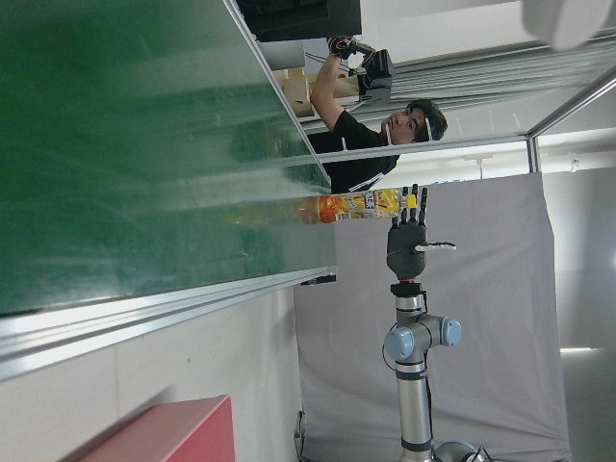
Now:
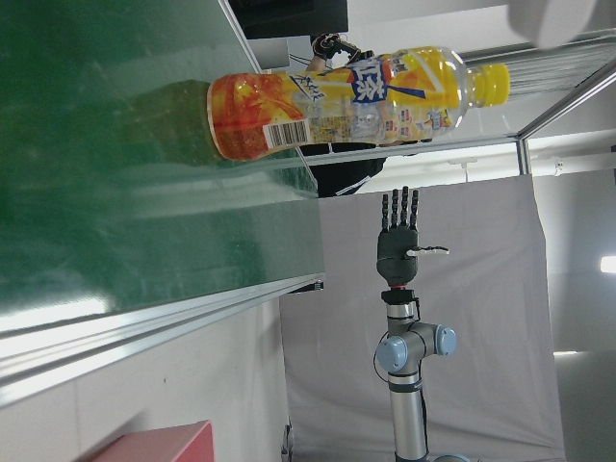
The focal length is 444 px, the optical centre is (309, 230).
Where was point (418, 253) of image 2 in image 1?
[426, 248]
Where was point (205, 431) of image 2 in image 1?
[225, 403]
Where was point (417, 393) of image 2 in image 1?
[422, 381]
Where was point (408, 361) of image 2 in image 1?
[414, 350]
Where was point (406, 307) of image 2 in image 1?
[414, 300]
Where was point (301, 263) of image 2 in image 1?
[313, 256]
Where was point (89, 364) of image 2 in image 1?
[152, 324]
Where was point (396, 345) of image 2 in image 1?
[403, 335]
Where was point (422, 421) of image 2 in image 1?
[427, 407]
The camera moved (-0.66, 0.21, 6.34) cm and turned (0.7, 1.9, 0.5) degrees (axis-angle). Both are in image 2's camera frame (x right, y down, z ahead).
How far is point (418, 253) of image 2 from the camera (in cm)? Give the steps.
Same point in image 1: (426, 248)
Lens distortion: small
With the camera's turn undone = (426, 248) rotated by (-0.7, -1.9, -0.5) degrees = (411, 252)
Parallax in x = 411 − 418 = -7 px, too small to triangulate
Depth ≈ 120.8 cm
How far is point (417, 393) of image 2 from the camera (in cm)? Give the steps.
Same point in image 1: (422, 381)
Lens distortion: small
With the camera's turn undone = (422, 381) rotated by (-0.7, -1.9, -0.5) degrees = (408, 385)
Parallax in x = 408 − 417 = -9 px, too small to triangulate
Depth ≈ 107.7 cm
